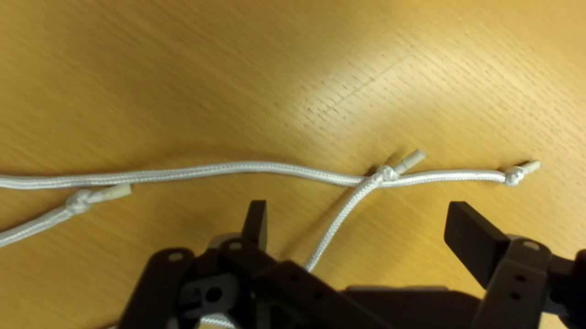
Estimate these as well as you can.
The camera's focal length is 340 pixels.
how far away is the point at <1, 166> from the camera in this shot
6.8 in.
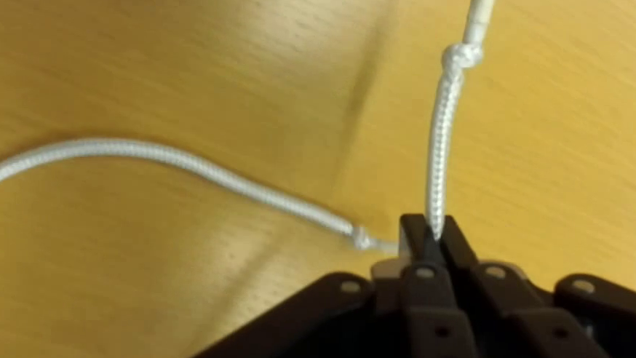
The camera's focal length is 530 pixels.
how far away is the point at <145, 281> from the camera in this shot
9.1 in.
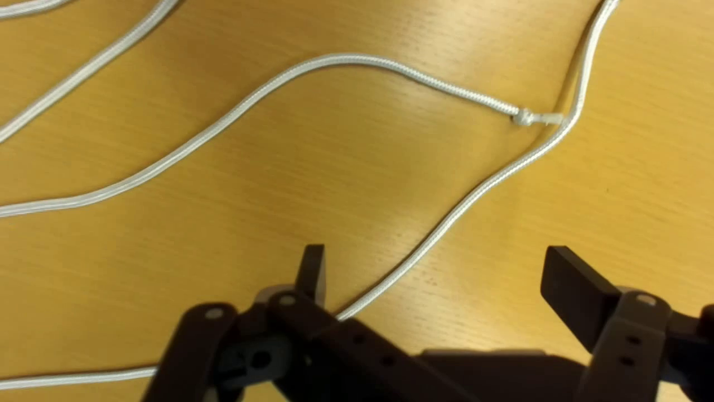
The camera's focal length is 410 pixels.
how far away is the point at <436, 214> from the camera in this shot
10.3 in.
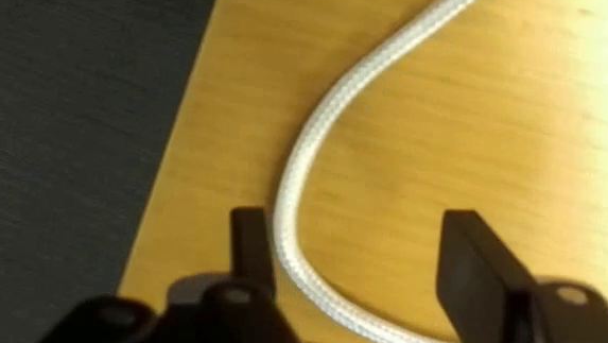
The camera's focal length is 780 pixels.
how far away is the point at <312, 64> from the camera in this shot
8.2 in.
